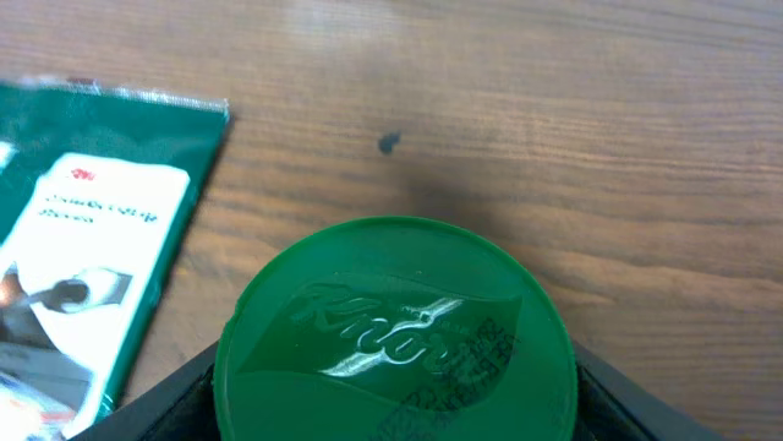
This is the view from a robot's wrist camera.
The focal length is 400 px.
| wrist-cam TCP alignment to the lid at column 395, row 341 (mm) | right by 2 / up by 20 |
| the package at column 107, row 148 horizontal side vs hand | left |
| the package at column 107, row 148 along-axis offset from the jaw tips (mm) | 118 |
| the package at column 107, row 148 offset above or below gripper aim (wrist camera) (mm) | up by 22 |
